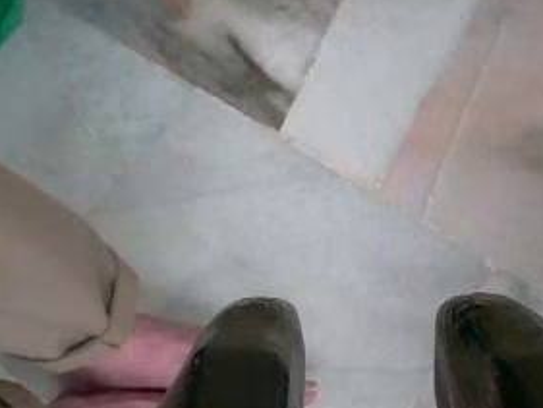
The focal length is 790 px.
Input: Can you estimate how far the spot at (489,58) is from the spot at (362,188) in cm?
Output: 16.3cm
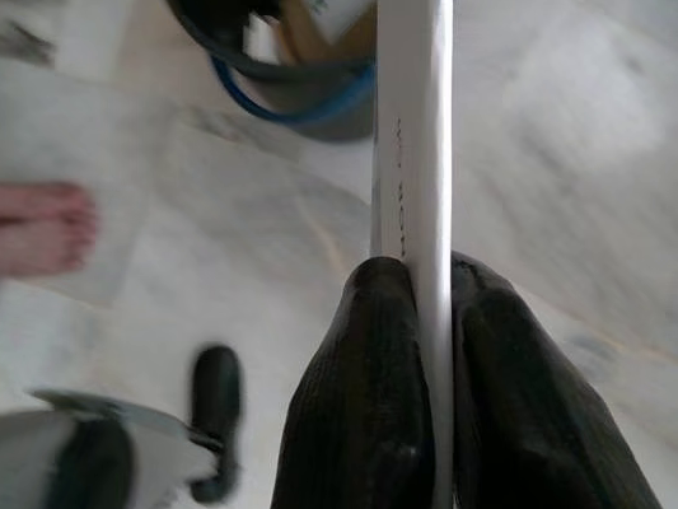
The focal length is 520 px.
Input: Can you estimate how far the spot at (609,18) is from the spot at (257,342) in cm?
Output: 64.3cm
